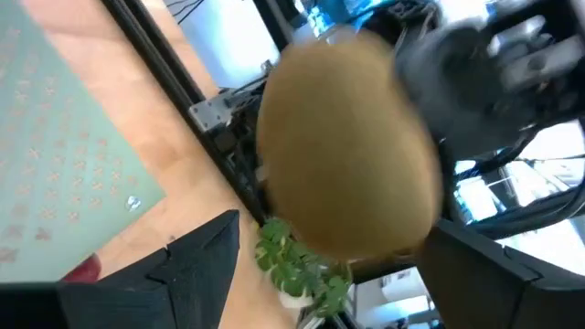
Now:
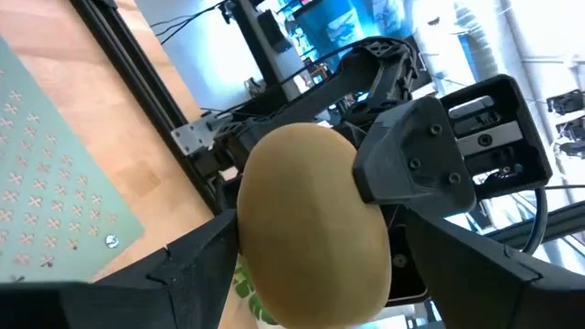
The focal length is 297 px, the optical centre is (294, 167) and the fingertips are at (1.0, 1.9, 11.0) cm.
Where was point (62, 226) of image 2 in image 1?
[86, 185]
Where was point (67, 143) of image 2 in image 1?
[89, 117]
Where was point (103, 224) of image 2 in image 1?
[126, 188]
